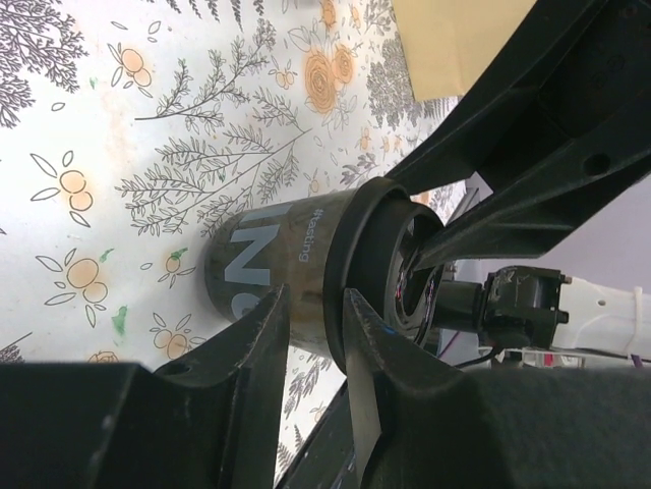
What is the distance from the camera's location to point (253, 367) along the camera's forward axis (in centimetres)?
7.6

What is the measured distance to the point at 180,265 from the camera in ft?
0.662

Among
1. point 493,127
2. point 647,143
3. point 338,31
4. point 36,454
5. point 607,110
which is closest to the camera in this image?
point 36,454

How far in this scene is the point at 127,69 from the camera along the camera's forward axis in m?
0.174

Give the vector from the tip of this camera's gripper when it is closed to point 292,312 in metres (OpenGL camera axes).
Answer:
(-0.009, -0.008, -0.017)

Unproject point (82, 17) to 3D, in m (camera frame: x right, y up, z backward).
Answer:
(-0.094, 0.092, -0.158)

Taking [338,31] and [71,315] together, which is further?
[338,31]

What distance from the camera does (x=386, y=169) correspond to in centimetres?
39.8

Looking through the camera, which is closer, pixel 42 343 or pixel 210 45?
pixel 42 343

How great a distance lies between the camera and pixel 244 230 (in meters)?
0.199

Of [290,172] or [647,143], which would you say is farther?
[290,172]

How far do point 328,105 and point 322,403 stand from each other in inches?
9.25

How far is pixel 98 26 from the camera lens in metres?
0.163

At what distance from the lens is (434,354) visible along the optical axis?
54.8 cm

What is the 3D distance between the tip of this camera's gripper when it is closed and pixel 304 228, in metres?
0.032

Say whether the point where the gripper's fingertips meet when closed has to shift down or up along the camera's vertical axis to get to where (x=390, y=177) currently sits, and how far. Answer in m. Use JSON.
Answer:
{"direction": "up", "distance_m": 0.051}

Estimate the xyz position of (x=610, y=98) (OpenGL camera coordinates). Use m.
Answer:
(0.122, 0.062, -0.164)

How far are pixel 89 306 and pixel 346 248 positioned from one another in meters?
0.110

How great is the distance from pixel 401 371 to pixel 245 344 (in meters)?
0.035

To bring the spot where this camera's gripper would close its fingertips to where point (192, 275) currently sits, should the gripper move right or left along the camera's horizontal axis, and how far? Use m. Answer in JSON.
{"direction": "left", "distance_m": 0.064}

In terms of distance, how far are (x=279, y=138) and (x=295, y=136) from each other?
0.018 meters

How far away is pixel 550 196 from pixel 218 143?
164mm

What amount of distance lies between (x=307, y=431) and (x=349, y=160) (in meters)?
0.219

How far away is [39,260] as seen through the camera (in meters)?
0.149

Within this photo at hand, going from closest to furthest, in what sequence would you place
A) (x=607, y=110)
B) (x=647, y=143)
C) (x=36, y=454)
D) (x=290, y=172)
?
1. (x=36, y=454)
2. (x=647, y=143)
3. (x=607, y=110)
4. (x=290, y=172)

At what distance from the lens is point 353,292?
134mm

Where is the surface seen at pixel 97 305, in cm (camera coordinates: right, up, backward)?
(-9.3, -2.4, -16.7)
